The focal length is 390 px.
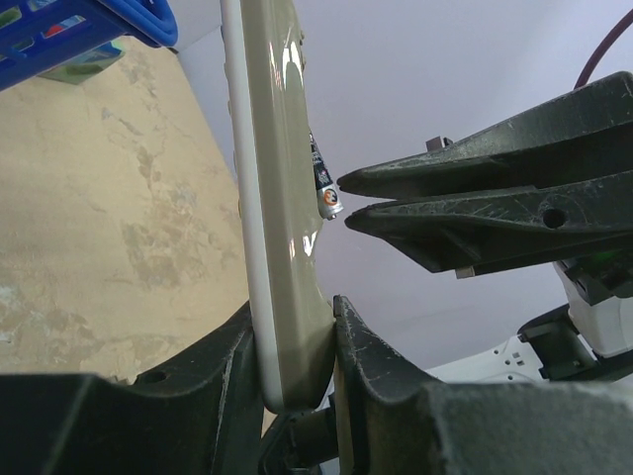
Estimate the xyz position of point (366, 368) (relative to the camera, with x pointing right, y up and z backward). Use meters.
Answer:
(0.009, -0.027, -0.080)

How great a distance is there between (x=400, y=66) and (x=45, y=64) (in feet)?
2.291

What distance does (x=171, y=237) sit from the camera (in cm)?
49.3

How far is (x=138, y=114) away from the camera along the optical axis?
0.556 metres

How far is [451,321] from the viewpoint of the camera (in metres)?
0.753

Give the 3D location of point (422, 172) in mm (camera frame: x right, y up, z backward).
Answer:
(40, 27, -153)

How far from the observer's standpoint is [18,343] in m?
0.262

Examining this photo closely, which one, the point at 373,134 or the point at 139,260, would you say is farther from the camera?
the point at 373,134

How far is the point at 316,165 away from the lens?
12.4 cm

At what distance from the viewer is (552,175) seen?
167 millimetres

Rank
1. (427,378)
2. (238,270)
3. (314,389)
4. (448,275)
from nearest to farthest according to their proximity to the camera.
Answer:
(427,378) < (314,389) < (238,270) < (448,275)

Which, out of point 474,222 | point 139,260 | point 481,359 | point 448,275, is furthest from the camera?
point 448,275

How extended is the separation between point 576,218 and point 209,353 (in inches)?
5.61

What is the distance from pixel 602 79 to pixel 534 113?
28mm

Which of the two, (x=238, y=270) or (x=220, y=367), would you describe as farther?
(x=238, y=270)

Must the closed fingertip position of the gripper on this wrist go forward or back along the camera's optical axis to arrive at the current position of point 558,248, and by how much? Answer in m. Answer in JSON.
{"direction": "forward", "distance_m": 0.029}

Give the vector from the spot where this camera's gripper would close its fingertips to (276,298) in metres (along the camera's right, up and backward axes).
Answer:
(-0.004, 0.009, 0.047)

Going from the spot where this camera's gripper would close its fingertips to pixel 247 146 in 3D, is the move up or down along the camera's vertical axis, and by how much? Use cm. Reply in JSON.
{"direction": "up", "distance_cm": 4.9}

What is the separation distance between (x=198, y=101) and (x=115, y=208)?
1.698 feet

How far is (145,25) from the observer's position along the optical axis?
0.560 ft

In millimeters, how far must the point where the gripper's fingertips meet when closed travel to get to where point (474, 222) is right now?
75

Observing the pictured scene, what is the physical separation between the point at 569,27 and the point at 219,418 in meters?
0.878

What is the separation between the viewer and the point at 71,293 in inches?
12.57

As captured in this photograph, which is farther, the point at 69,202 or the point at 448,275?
the point at 448,275

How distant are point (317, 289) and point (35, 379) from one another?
80 mm

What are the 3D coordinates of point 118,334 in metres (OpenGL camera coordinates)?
(-0.184, -0.085, -0.344)

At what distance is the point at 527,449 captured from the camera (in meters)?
0.030
